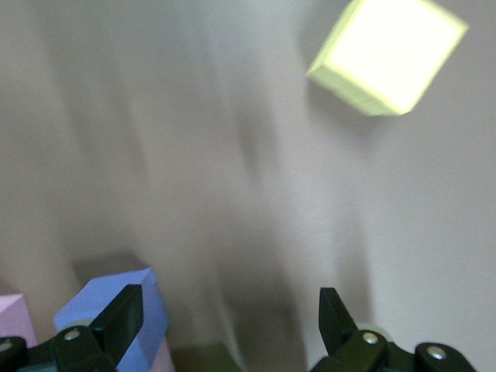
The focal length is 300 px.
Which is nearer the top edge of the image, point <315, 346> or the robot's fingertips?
The robot's fingertips.
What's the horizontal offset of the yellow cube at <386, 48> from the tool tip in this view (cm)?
9.3 centimeters right.
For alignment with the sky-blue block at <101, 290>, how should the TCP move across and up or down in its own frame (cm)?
11.7 centimeters left / 3.1 centimeters down.
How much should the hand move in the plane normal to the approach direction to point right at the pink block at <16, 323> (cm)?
20.4 centimeters left / 7.0 centimeters down.
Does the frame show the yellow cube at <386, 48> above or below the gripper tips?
Above.
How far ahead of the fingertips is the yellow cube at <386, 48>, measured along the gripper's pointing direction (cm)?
Roughly 3.1 centimeters.
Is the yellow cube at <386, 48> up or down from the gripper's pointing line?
Up.
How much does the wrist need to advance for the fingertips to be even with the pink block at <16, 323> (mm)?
Roughly 103 millimeters.
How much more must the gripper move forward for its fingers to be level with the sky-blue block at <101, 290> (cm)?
Roughly 8.7 centimeters.
